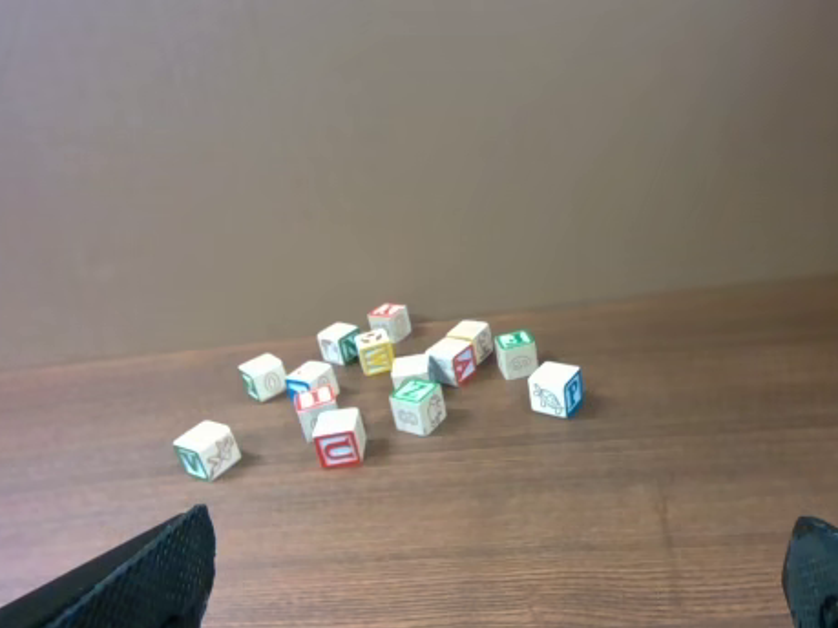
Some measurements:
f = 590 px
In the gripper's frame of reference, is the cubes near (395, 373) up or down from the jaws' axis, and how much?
Move the gripper 16.8 cm down.
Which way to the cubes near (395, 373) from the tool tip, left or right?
The answer is left.
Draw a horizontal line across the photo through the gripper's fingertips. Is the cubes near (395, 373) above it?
Yes.
